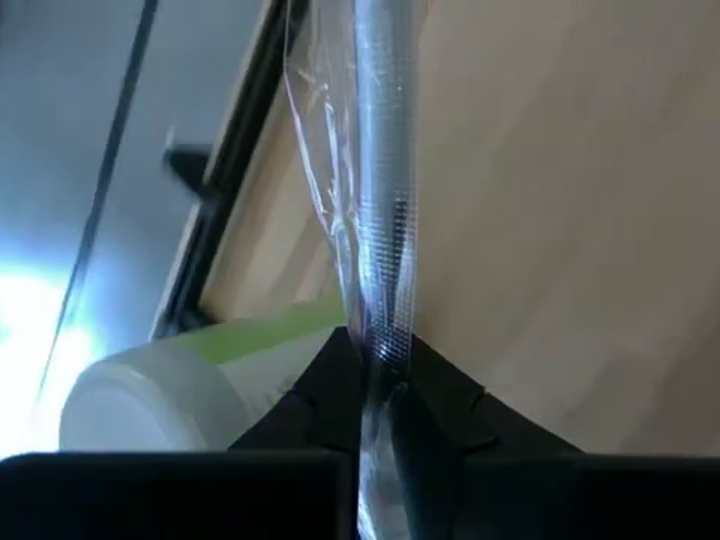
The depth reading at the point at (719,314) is 269 mm.
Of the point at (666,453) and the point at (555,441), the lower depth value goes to the point at (555,441).
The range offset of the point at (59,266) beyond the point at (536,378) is 1736 mm.
